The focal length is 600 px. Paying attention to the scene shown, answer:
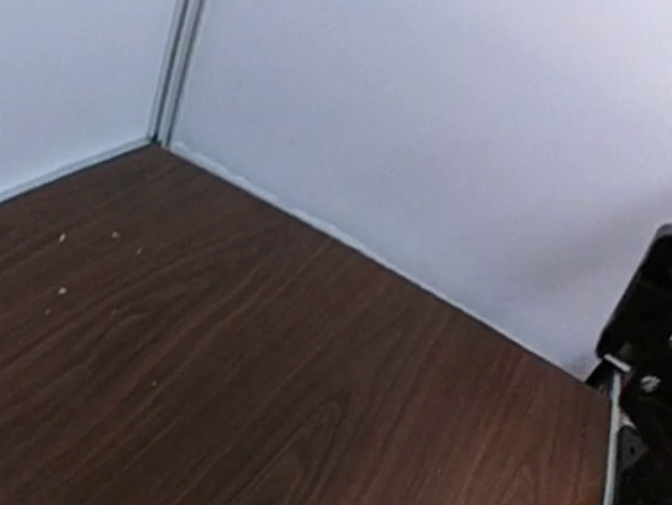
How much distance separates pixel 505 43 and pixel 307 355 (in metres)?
0.418

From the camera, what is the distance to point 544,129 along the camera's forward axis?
2.188 ft

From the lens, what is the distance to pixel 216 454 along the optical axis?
424mm

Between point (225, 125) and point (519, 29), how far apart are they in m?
0.428

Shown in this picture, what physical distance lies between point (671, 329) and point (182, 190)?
24.84 inches

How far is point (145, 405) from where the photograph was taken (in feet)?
1.435

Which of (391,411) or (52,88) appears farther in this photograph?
(52,88)

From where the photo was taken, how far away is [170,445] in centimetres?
41.7

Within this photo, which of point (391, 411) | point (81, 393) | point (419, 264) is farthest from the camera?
point (419, 264)

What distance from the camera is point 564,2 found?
60.8 centimetres

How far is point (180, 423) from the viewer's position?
43.5 cm

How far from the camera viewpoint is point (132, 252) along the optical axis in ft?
1.950

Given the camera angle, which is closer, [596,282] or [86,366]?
[86,366]

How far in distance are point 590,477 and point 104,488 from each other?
1.511 feet

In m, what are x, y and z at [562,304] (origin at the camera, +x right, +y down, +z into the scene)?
(0.289, 0.061, 0.728)

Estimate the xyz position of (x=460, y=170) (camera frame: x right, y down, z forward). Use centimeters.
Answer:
(15.4, -10.2, 72.8)

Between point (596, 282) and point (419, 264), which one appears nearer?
point (596, 282)

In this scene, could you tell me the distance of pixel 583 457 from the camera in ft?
1.848

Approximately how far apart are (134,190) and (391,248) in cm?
34.2

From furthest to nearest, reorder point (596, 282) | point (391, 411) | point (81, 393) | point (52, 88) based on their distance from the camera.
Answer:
point (596, 282)
point (52, 88)
point (391, 411)
point (81, 393)

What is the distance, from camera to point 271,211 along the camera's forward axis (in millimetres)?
762

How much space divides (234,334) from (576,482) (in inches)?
14.35

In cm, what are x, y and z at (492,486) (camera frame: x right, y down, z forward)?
(14.2, 20.3, 49.2)
